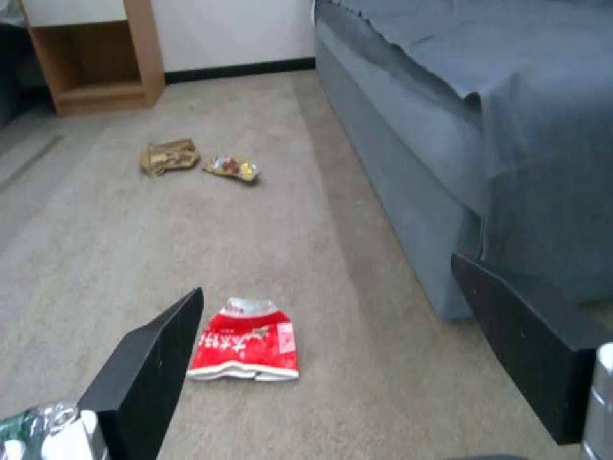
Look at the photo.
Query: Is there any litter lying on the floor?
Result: Yes, there are a few crumpled pieces lying on the floor.
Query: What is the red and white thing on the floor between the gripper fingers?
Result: A crumpled packet
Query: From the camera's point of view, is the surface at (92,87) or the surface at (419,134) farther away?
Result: surface at (92,87)
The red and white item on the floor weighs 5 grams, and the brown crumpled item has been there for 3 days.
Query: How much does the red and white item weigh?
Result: It weighs 5 grams.
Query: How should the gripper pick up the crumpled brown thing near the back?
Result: Close the fingers gently around its sides and lift it straight up, since it looks light and easily squashed.
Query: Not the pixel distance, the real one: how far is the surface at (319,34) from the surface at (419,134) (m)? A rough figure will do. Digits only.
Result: 0.90
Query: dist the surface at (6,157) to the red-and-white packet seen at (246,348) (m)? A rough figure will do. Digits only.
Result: 1.17
